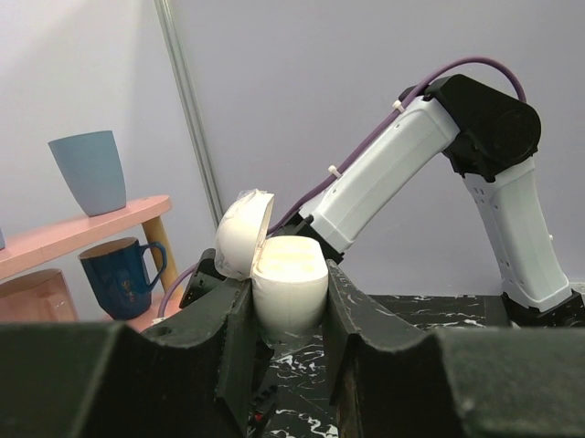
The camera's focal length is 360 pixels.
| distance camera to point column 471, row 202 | 77.3 cm |
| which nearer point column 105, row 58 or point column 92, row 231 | point column 92, row 231 |
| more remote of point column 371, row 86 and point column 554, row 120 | point column 371, row 86 |
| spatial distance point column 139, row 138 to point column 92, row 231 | 52.1 cm |
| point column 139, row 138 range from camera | 84.1 cm |
